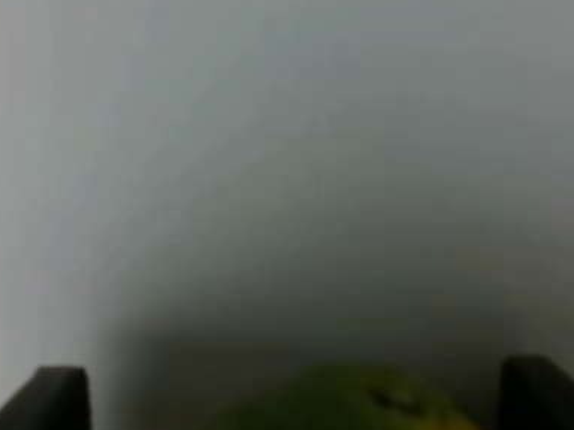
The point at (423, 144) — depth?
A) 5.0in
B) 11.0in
A)
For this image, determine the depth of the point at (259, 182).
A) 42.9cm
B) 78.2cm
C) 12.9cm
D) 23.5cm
C)
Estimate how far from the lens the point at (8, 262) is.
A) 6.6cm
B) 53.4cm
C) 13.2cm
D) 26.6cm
C)
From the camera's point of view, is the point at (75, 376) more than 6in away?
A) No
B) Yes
A)
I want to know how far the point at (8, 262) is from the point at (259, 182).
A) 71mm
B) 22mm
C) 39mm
C)
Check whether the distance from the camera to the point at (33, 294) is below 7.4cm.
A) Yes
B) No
B)
